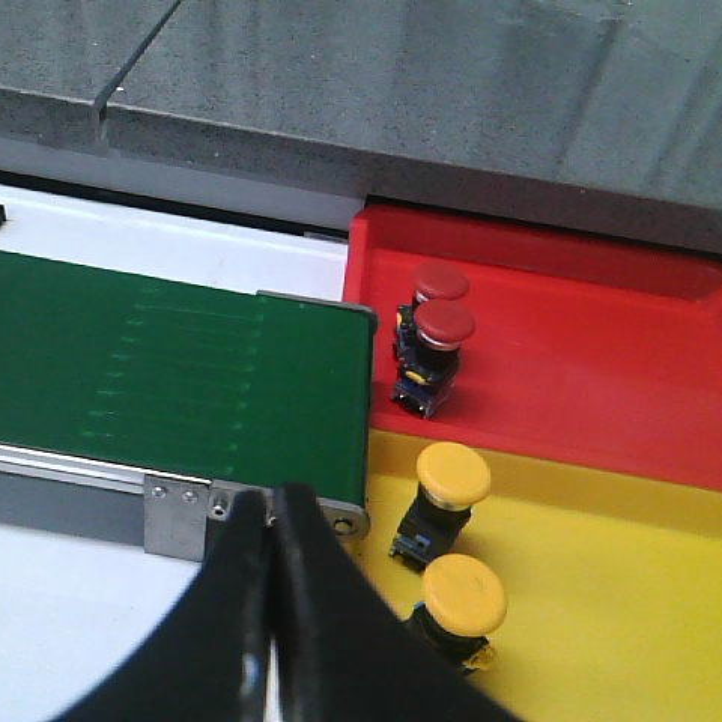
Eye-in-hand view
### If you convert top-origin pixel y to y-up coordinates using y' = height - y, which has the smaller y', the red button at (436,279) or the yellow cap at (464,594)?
the yellow cap

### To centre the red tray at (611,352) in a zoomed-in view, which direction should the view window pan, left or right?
right

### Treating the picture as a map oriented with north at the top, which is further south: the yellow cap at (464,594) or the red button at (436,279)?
the yellow cap

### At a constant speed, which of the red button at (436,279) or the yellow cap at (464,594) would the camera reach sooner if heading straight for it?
the yellow cap

